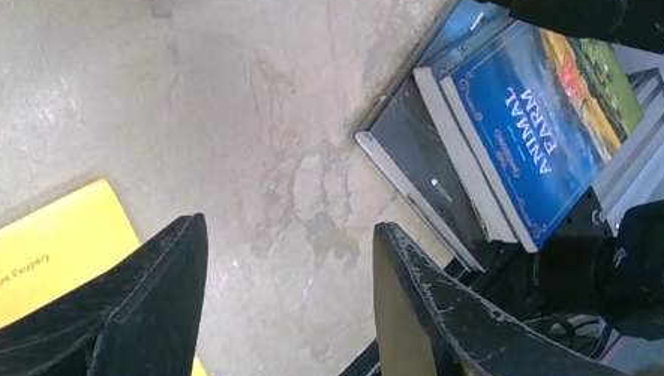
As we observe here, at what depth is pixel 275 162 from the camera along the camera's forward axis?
416 millimetres

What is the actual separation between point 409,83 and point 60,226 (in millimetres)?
255

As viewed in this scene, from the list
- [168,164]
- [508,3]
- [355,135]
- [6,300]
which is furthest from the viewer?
[355,135]

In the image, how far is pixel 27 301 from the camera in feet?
1.026

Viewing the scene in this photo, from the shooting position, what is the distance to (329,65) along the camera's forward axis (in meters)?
0.445

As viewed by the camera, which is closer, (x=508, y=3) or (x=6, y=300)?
(x=508, y=3)

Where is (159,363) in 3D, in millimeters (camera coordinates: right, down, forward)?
(-27, 27, 102)

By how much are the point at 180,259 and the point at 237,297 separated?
0.932 feet

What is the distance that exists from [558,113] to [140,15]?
330mm

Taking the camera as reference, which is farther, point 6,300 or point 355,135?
point 355,135

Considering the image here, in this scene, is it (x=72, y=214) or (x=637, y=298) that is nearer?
(x=72, y=214)

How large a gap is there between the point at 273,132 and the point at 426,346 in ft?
1.128

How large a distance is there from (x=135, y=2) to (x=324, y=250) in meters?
0.197

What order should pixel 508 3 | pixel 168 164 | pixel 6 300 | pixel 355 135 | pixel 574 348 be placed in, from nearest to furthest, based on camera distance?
1. pixel 508 3
2. pixel 6 300
3. pixel 168 164
4. pixel 355 135
5. pixel 574 348

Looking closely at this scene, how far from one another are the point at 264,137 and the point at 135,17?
10.7 centimetres

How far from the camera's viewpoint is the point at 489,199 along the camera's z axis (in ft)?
1.560

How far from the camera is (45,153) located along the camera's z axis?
0.332 meters

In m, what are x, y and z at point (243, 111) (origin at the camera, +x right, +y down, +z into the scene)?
(-0.055, -0.048, 0.403)

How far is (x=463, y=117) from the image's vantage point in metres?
0.453

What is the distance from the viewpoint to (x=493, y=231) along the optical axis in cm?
49.2

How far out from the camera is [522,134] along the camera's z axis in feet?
1.589

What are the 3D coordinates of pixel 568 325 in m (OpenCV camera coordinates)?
(0.195, 0.112, 0.547)

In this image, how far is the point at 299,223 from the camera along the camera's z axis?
0.424 m
